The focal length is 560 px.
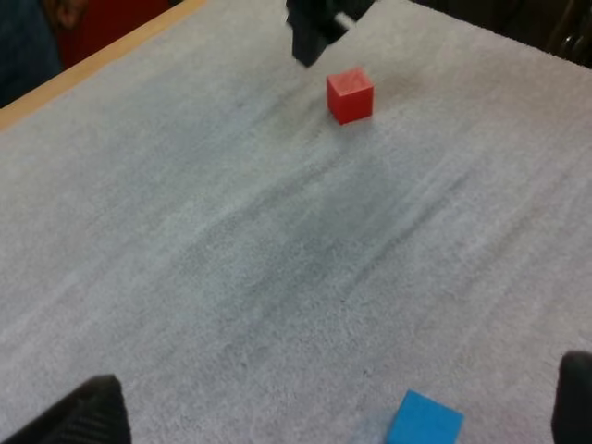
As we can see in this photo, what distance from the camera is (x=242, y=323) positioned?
1.338 feet

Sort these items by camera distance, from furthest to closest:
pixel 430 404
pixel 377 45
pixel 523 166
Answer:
pixel 377 45 → pixel 523 166 → pixel 430 404

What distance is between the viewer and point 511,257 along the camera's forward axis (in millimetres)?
436

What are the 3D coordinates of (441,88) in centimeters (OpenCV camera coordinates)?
(13.5, -14.4, 56.9)

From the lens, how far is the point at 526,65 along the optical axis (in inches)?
23.03

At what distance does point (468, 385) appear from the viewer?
1.230 feet

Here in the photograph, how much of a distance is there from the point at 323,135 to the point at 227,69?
0.13 metres

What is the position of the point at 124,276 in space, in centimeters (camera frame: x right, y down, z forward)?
(-13.9, 3.4, 42.8)

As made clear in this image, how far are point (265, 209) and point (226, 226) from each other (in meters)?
0.04

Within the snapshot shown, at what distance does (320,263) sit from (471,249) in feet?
0.39

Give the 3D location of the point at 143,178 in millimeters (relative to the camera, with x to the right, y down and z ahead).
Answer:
(-140, -45, 484)

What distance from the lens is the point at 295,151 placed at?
0.51 m

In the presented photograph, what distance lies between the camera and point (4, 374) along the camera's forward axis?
38.3 centimetres

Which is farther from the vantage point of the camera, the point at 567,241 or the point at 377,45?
the point at 377,45

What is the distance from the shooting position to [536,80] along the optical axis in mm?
570

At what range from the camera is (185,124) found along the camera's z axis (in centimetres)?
52.4

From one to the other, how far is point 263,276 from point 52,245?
0.548ft

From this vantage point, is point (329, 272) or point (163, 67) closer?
point (329, 272)

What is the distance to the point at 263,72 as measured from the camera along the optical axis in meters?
0.57

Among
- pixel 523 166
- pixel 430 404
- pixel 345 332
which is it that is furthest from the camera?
pixel 523 166

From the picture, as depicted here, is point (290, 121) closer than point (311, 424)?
No

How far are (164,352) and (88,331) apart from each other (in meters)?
0.06

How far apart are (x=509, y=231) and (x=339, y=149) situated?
0.543 ft
